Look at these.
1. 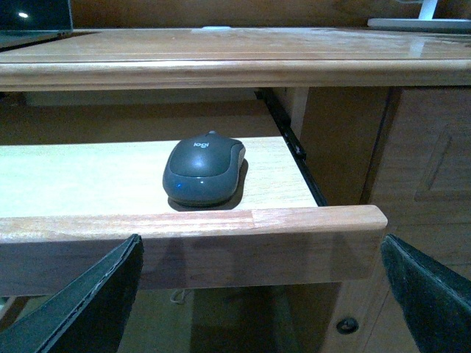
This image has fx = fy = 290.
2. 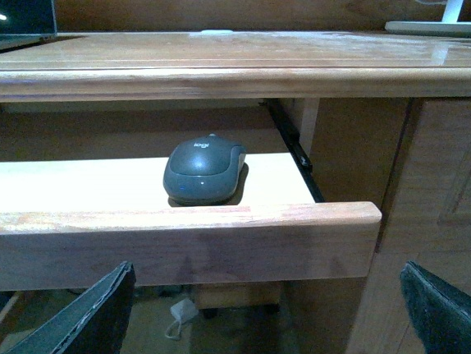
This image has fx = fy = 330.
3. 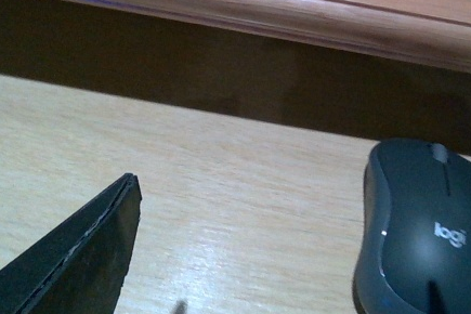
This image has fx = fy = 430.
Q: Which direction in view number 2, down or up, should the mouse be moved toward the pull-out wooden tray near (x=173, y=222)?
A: down
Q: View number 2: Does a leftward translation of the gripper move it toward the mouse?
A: yes
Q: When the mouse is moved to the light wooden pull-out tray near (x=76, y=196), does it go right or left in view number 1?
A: left
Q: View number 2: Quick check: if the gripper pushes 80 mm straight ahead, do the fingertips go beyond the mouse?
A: no
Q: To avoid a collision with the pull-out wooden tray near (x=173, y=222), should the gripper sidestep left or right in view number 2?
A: right
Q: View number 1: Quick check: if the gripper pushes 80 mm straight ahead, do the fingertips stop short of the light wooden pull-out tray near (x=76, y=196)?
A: yes
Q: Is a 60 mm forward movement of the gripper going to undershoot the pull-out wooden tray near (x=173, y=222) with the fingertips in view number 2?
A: yes
